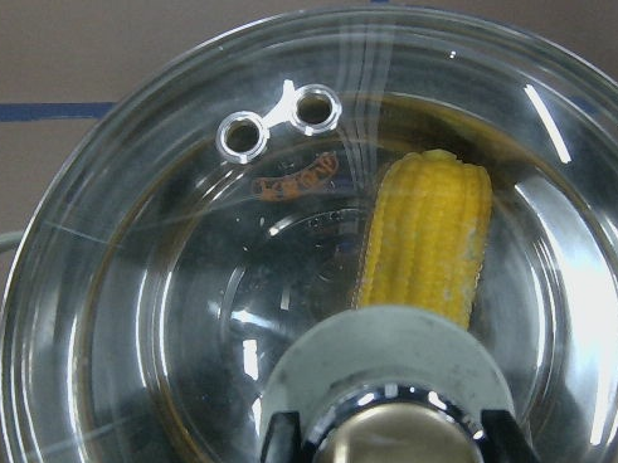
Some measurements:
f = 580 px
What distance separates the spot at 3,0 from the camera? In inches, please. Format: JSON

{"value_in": 13.2}

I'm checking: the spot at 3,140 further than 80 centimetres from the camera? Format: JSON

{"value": false}

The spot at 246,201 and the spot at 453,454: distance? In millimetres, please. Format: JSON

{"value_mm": 144}

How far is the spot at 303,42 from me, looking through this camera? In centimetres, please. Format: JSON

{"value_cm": 19.7}

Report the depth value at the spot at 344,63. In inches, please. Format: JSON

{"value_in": 8.0}

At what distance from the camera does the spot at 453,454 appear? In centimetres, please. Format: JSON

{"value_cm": 12.9}

